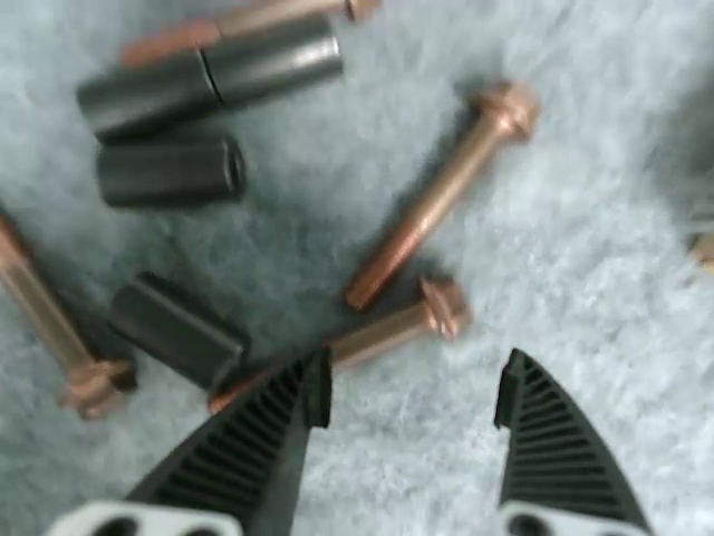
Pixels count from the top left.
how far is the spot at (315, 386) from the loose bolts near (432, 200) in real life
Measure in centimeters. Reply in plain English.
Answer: In the real scene, the loose bolts near (432, 200) and the spot at (315, 386) are separated by 5.7 cm, point to point.
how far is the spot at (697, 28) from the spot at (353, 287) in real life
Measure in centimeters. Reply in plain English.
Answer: In the real scene, the spot at (353, 287) and the spot at (697, 28) are separated by 12.5 cm, point to point.
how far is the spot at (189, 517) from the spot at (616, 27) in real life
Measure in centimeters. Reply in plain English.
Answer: In the real scene, the spot at (616, 27) and the spot at (189, 517) are separated by 15.9 cm, point to point.
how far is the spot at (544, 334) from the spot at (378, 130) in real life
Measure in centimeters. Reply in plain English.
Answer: In the real scene, the spot at (378, 130) and the spot at (544, 334) are separated by 7.3 cm, point to point.
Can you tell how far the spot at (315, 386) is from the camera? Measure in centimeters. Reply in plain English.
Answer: Looking through the camera, the spot at (315, 386) is about 10.7 cm away.
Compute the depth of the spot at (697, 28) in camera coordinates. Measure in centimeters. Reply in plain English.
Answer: In this image, the depth of the spot at (697, 28) is roughly 14.5 cm.
